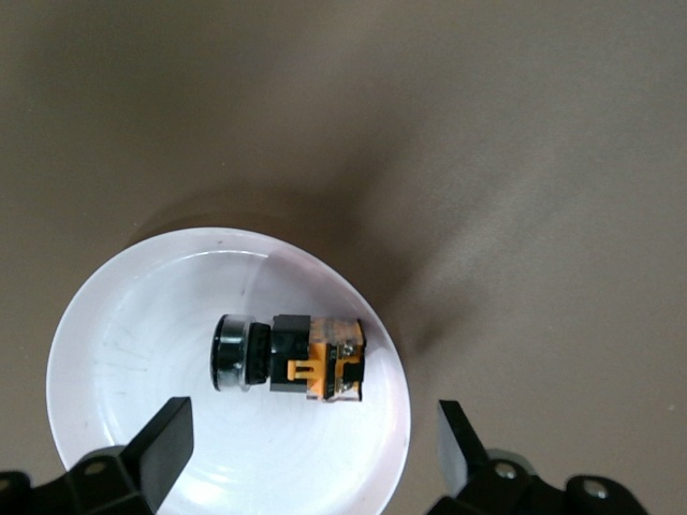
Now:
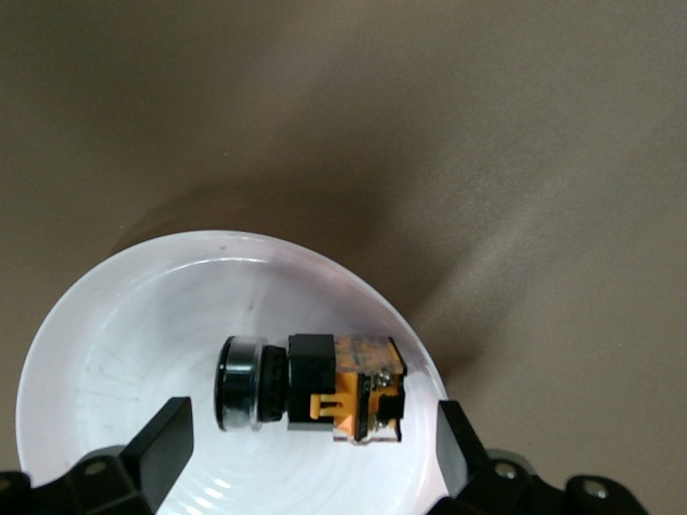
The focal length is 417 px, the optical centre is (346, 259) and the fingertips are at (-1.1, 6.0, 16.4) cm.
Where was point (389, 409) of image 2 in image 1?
[351, 373]
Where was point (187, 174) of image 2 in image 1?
[191, 180]
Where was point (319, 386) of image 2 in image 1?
[295, 354]
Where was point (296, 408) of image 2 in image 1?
[276, 371]
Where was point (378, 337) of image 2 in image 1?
[348, 318]
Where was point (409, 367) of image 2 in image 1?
[370, 341]
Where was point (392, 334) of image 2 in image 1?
[360, 316]
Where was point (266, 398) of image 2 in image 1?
[252, 364]
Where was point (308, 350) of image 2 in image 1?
[288, 326]
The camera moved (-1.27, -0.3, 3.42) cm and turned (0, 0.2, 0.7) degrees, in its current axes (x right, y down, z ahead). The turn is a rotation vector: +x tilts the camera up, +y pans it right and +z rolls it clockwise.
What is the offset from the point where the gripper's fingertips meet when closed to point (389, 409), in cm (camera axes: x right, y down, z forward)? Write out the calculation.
Same point in image 1: (351, 373)
Lens distortion: small
Corrected for the turn = (351, 373) rotated by (0, -0.2, -0.7) degrees = (351, 373)
Disparity in x = 351 − 389 = -38 px
Pixels from centre = 351 − 346 = 5 px
Depth = (focal length × move right − pixels from centre × move ahead) / disparity = (417 × (-1.27) − 5 × 3.42) / (-38) = (-529.59 − 17.1) / (-38) = -546.69 / (-38) = 14.4 cm
Right of the camera = (x − centre x) × depth / focal length = (389 − 346) × 14.4 / 417 = 1.5 cm
Down from the camera = (y − centre y) × depth / focal length = (409 − 259) × 14.4 / 417 = 5.2 cm
From the fingertips = (right, down, depth) − fingertips = (1.5, 5.2, 14.4) − (-1.1, 6.0, 16.4) = (2.6, -0.8, -2.0) cm
Would closing now pinch that exact spot? maybe
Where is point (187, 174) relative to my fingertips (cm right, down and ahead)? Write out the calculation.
Same point in image 1: (191, 180)
Lens distortion: small
Corrected for the turn = (191, 180) rotated by (0, -0.2, -0.7) degrees = (188, 182)
Disparity in y = 182 − 174 = 8 px, too small to triangulate
Depth ≈ 17.5 cm
Right of the camera = (x − centre x) × depth / focal length = (187 − 346) × 17.5 / 417 = -6.7 cm
Down from the camera = (y − centre y) × depth / focal length = (174 − 259) × 17.5 / 417 = -3.6 cm
From the fingertips = (right, down, depth) − fingertips = (-6.7, -3.6, 17.5) − (-1.1, 6.0, 16.4) = (-5.6, -9.6, 1.1) cm
Would closing now pinch that exact spot? no
